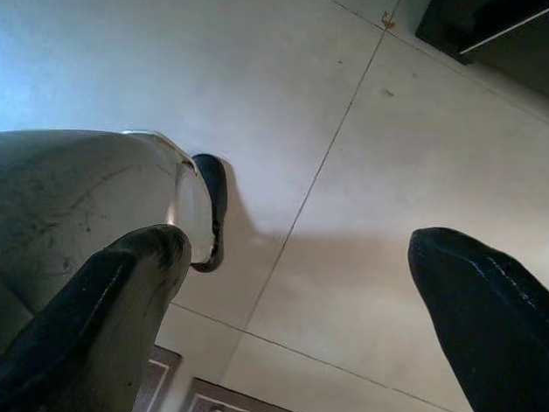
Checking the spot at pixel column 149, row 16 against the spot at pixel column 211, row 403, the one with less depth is the spot at pixel column 149, row 16.
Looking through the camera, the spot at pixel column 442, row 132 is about 618 millimetres away.
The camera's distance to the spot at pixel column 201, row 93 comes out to 570 millimetres.
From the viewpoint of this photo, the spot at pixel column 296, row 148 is 600 millimetres away.
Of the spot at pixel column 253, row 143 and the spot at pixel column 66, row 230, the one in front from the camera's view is the spot at pixel column 66, row 230.
